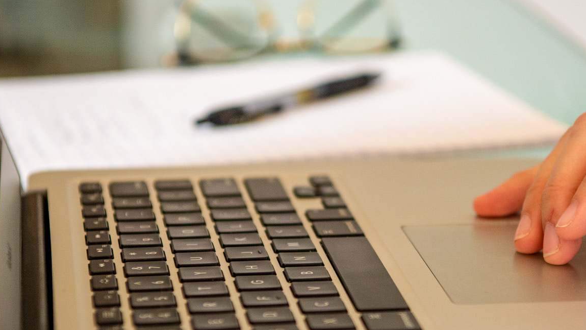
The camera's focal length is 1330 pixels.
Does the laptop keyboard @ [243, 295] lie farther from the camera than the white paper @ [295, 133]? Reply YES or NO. NO
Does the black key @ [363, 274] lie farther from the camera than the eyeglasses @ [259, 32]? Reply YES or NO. NO
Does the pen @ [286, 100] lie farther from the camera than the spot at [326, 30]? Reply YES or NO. NO
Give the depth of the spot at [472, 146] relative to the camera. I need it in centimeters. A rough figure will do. The depth is 62 centimeters.
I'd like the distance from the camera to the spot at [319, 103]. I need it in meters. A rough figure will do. I'd estimate 0.68 meters.
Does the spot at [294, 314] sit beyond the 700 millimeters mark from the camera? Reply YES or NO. NO
